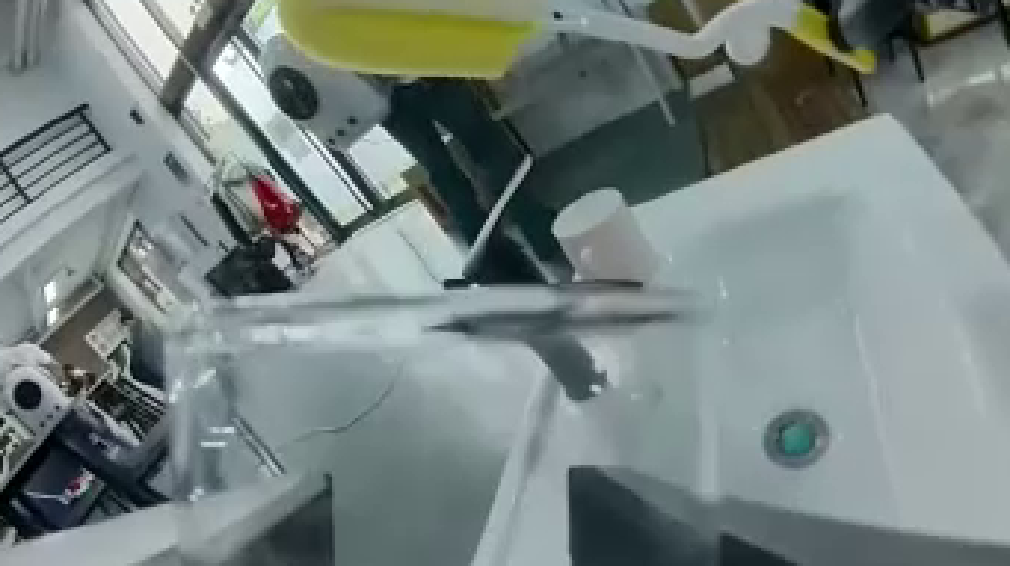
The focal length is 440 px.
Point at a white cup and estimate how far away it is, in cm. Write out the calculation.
Pixel: (596, 226)
Edges: (575, 262), (636, 225)
Apparent span = √((636 - 575)² + (262 - 225)²) = 71 px
Actual span ≈ 7.1 cm
Distance = focal length × actual span / apparent span = 440 × 7.1 / 71 = 44.0 cm
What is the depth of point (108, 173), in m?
4.706
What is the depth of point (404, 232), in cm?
331.5
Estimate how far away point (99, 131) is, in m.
4.852
